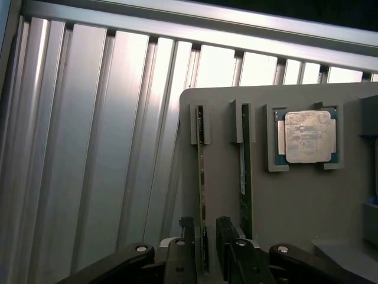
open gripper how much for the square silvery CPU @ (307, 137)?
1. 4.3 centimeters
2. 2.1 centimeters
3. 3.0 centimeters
1
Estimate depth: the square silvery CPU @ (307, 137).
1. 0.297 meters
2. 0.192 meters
2
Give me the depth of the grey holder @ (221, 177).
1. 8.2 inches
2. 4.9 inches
1
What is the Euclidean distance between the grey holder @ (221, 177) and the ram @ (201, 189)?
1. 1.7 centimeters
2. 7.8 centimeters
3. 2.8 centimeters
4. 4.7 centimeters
3
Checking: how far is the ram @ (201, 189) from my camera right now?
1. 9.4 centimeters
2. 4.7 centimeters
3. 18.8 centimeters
3
